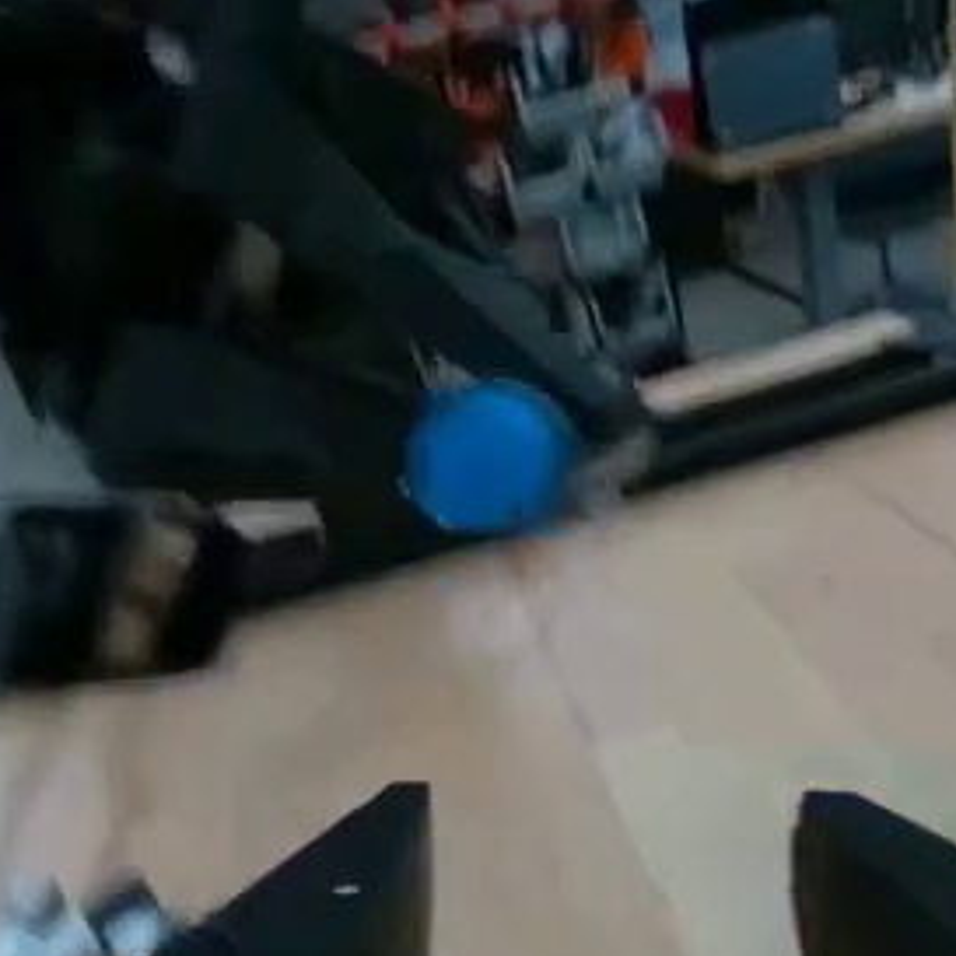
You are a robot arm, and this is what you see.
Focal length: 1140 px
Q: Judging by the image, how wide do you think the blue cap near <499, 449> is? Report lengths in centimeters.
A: ~2.5 cm.
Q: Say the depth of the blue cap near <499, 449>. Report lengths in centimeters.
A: ~15.6 cm.
